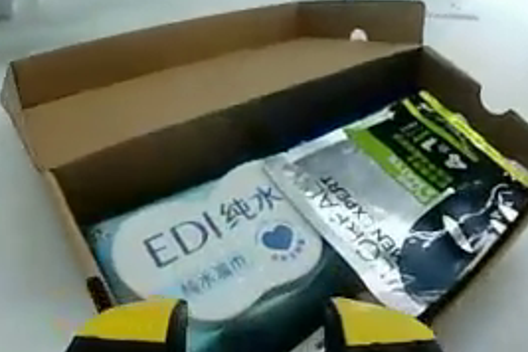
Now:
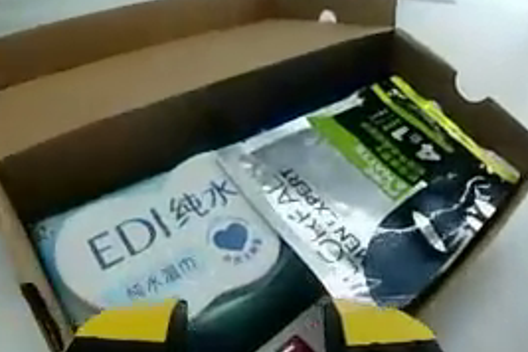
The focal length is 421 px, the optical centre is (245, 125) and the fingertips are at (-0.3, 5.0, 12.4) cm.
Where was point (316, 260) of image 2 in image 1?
[356, 258]
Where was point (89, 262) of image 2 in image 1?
[146, 260]
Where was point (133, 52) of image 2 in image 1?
[175, 68]
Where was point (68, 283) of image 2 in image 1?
[124, 280]
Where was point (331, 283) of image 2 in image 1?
[370, 279]
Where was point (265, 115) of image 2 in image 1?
[305, 127]
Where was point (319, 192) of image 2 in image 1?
[357, 197]
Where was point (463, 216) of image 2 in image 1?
[488, 220]
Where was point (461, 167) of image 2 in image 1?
[486, 175]
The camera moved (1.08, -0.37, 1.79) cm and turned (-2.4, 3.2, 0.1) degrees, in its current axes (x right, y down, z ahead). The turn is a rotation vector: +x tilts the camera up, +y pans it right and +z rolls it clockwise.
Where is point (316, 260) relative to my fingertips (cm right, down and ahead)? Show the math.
In image 1: (356, 258)
Lens distortion: too large to triangulate
Estimated depth ≈ 17.8 cm
Right of the camera ≈ 3.2 cm
Down from the camera ≈ 6.0 cm
Offset = (right, down, depth) − fingertips = (3.2, 6.0, 17.8) − (-0.3, 5.0, 12.4) = (3.5, 1.0, 5.4) cm
Between the fingers? no
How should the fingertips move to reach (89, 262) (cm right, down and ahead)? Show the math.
In image 1: (146, 260)
Lens distortion: too large to triangulate
Estimated depth ≈ 16.7 cm
Right of the camera ≈ -6.8 cm
Down from the camera ≈ 5.9 cm
Offset = (right, down, depth) − fingertips = (-6.8, 5.9, 16.7) − (-0.3, 5.0, 12.4) = (-6.5, 0.9, 4.3) cm
Between the fingers? no
